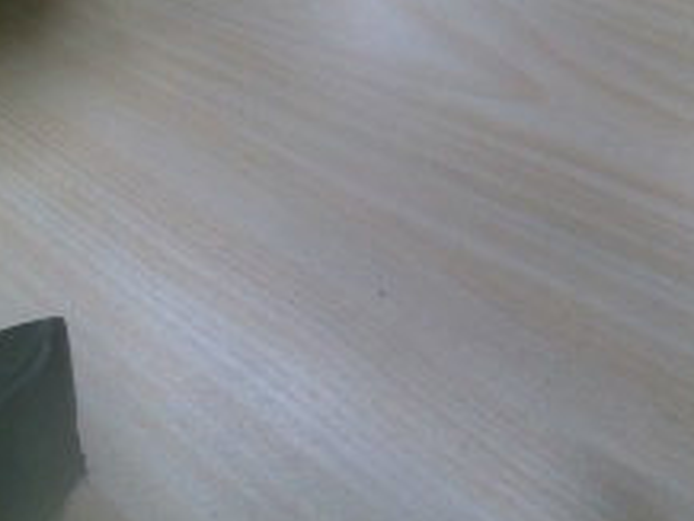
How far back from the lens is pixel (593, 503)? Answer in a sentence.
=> The camera is separated from pixel (593, 503) by 114mm.
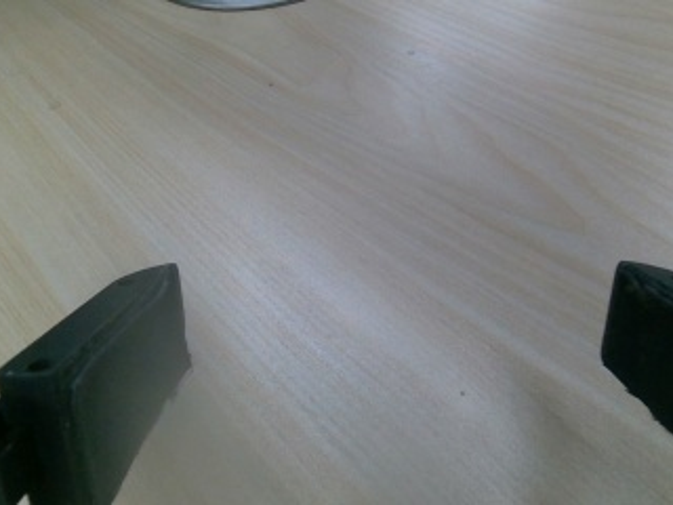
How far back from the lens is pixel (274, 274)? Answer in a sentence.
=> The camera is separated from pixel (274, 274) by 144mm.
